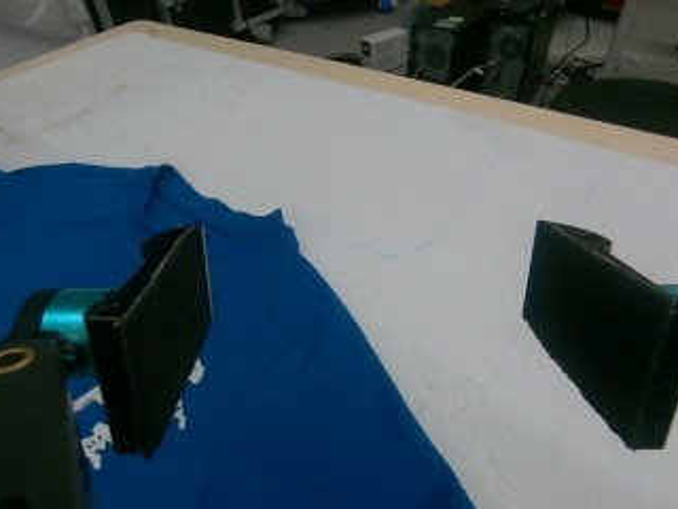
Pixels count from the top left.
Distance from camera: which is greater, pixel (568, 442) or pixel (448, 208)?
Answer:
pixel (448, 208)
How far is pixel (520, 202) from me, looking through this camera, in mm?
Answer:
329
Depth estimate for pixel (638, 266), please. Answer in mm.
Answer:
280
